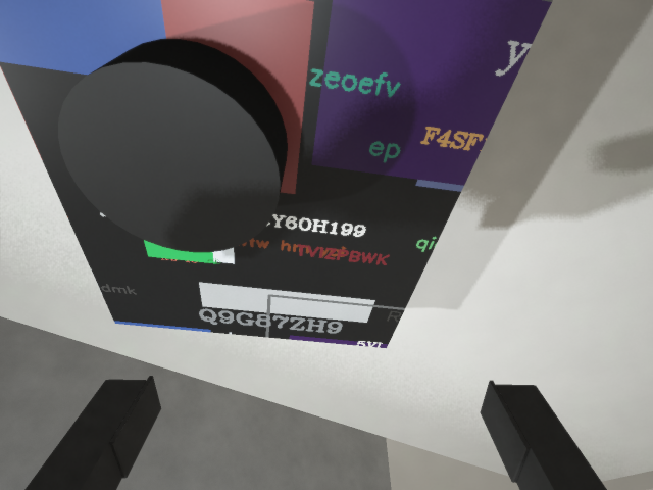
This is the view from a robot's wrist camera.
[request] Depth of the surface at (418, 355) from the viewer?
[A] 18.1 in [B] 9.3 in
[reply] B
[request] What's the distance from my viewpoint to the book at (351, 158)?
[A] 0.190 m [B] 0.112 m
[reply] B
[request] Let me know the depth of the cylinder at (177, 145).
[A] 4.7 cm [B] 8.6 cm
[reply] B
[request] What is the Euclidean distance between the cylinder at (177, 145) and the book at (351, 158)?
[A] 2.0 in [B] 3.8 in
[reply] A
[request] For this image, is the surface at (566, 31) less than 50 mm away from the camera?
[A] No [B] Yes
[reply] A
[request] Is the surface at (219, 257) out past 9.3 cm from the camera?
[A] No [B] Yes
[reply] B
